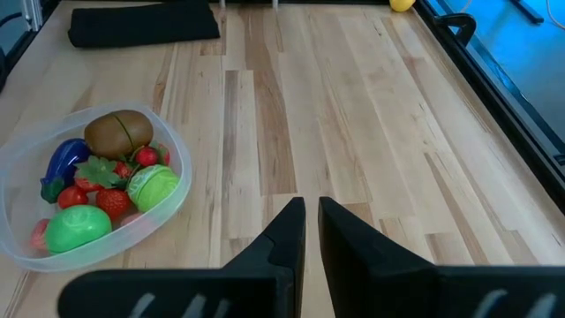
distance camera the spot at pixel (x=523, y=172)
37.8 centimeters.

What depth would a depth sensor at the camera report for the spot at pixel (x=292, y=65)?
48.1 centimeters.

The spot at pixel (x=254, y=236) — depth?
30.3 centimeters.

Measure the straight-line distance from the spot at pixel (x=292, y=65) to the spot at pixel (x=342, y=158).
20.2 centimeters.

